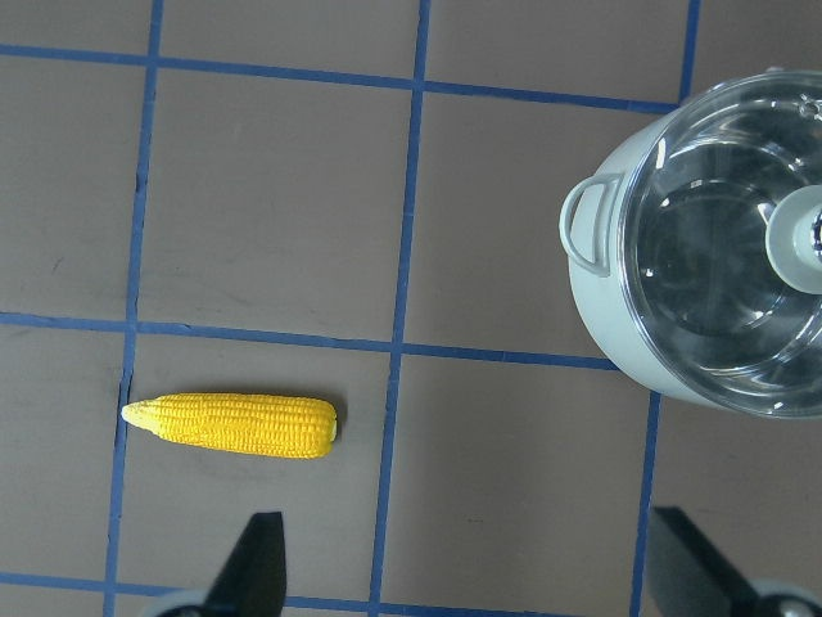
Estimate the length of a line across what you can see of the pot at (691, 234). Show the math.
Real size ≈ 21.0 cm
Edge pixels: (690, 100), (690, 400)
Size in the image = 400 - 100 = 300 px
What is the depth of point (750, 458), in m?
0.546
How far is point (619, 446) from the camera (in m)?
0.543
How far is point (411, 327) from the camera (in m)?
0.539
